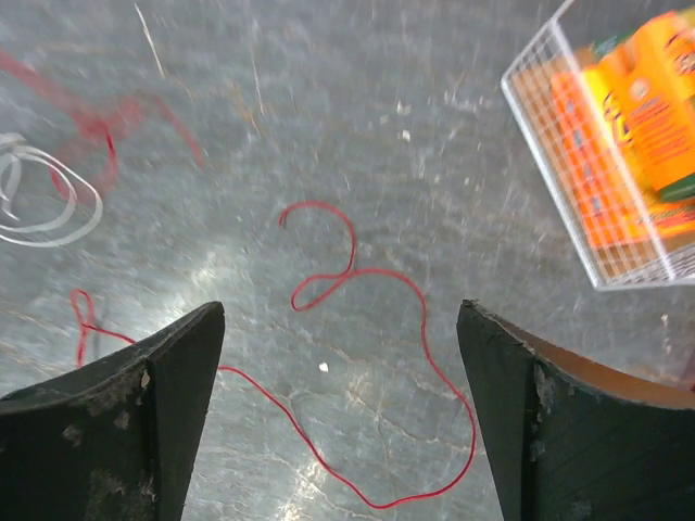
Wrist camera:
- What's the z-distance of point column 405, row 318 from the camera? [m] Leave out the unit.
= 0.339
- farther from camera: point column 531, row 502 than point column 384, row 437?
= No
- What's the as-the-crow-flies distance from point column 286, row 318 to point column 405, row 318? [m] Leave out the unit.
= 0.095
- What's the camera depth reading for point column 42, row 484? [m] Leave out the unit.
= 0.061
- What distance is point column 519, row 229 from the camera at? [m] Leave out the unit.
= 0.354
